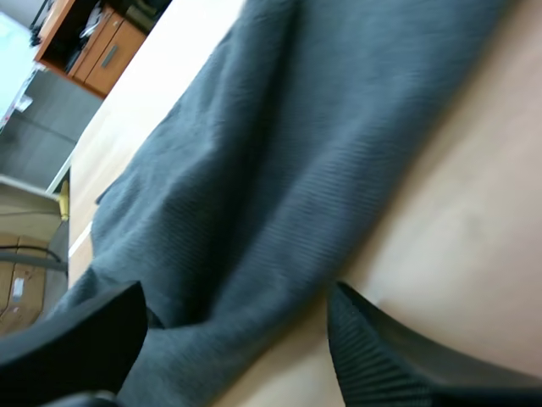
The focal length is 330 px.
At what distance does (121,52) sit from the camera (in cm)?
179.6

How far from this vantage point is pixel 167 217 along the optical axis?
161mm

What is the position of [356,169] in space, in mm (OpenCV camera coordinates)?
(34, -16, 138)

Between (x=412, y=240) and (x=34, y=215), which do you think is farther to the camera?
(x=34, y=215)

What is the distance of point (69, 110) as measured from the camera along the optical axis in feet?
8.444

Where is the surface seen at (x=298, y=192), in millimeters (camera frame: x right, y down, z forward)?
(11, -6, 156)

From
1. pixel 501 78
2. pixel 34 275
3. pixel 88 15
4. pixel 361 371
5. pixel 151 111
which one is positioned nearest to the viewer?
pixel 361 371

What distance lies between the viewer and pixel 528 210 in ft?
0.326

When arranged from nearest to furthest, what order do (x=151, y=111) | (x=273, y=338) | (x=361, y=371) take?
(x=361, y=371) < (x=273, y=338) < (x=151, y=111)

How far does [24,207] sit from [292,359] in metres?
3.508

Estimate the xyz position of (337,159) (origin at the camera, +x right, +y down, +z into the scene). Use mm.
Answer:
(28, -21, 146)

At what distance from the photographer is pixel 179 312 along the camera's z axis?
0.165 meters

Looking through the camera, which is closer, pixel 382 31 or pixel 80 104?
pixel 382 31

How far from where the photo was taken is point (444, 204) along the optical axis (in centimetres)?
11.8

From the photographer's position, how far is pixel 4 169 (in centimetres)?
272.2

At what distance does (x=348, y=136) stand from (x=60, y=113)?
10.010 feet

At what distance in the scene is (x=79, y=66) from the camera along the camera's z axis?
1761mm

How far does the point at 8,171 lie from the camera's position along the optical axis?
2.745 metres

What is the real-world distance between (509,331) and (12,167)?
3504mm

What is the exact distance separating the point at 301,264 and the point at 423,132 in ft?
0.239

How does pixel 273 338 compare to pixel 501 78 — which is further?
pixel 273 338

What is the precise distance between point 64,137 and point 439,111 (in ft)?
10.504

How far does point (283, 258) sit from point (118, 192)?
0.623 ft
